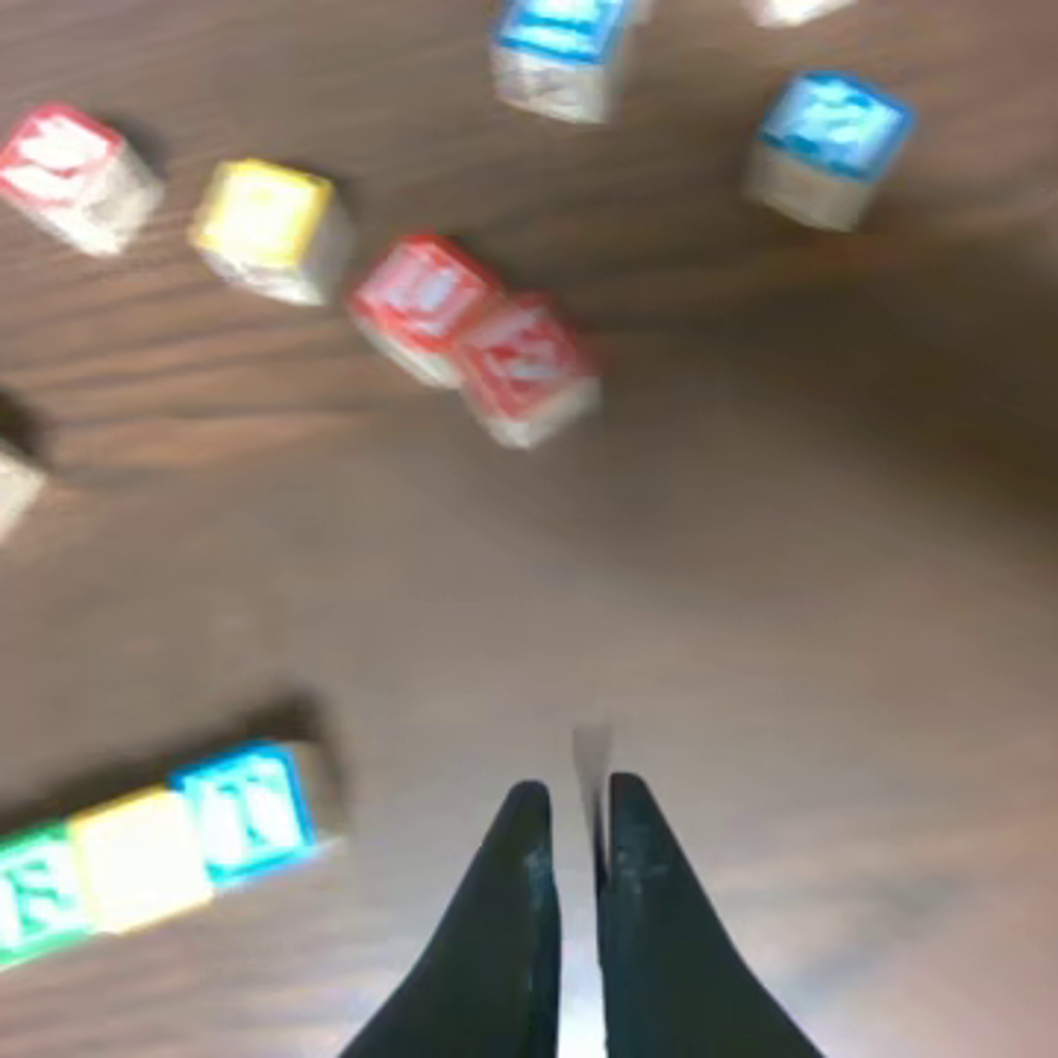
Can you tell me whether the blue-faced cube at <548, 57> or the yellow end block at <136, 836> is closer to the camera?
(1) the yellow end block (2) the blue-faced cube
1
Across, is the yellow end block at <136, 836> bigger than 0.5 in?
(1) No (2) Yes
2
